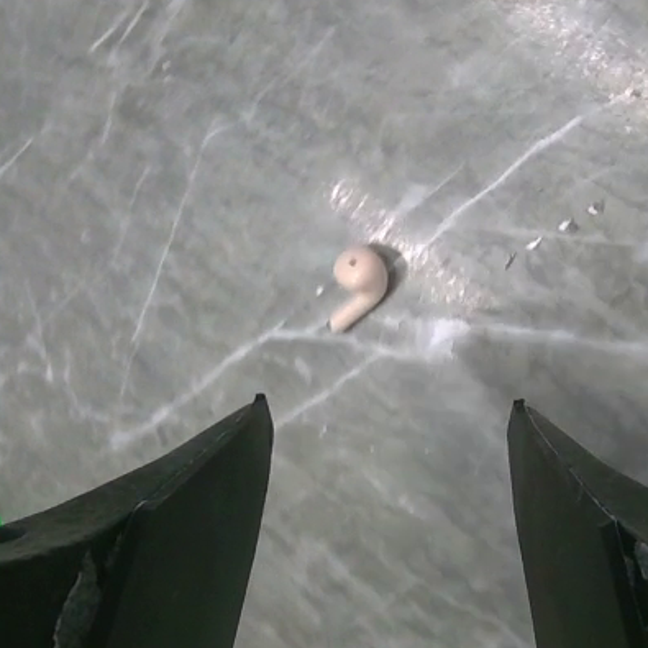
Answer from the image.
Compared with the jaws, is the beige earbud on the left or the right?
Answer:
Left.
